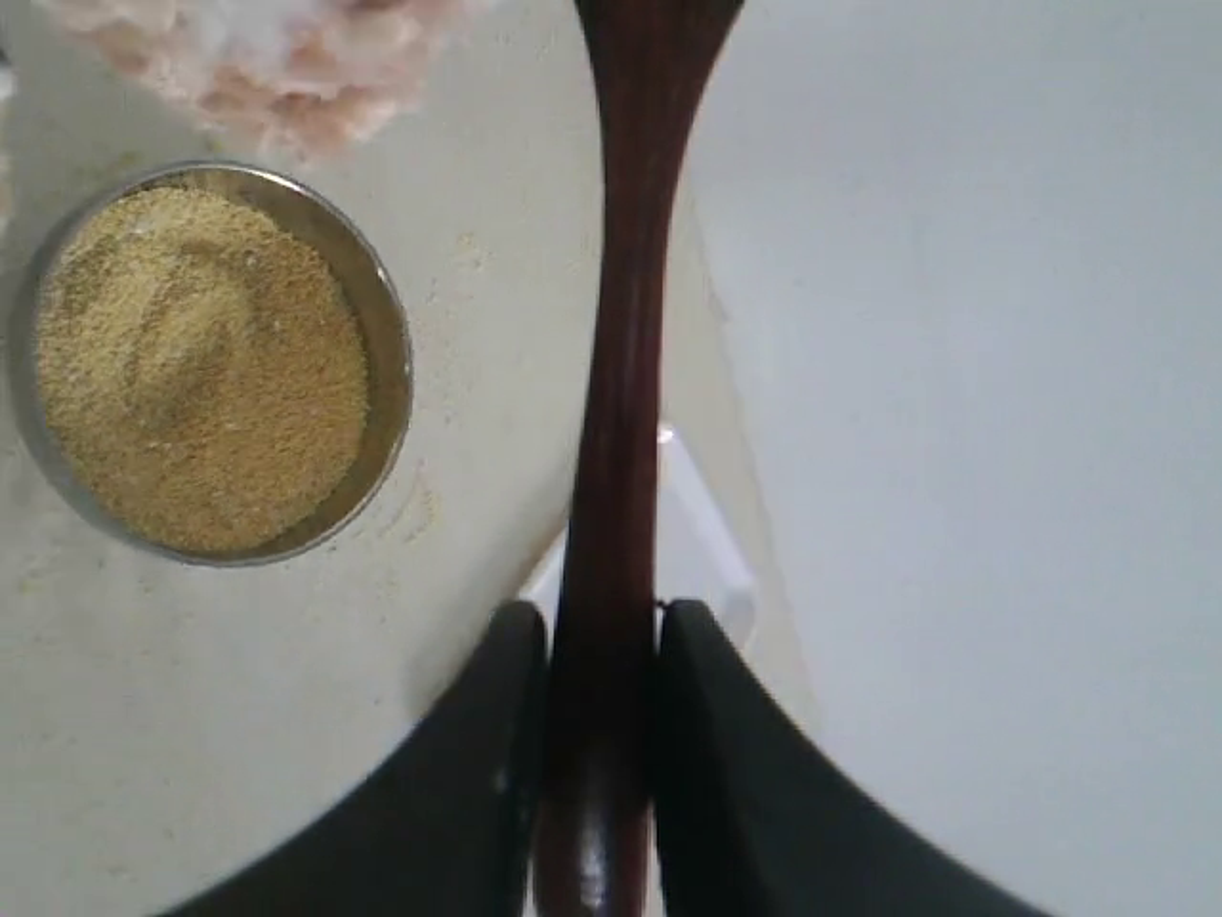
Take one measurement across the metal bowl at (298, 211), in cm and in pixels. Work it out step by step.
Physical size ≈ 13.3 cm
Edge pixels: (210, 163), (210, 564)
Size in the image = 564 - 163 = 401 px
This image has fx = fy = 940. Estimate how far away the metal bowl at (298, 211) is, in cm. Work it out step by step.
Distance = focal length × physical size / size in the image = 940 × 13.3 / 401 = 31.2 cm
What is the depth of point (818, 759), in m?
0.082
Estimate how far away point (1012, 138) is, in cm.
50.2
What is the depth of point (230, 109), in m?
0.210
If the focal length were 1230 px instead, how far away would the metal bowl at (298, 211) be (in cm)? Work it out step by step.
Distance = focal length × physical size / size in the image = 1230 × 13.3 / 401 = 40.8 cm
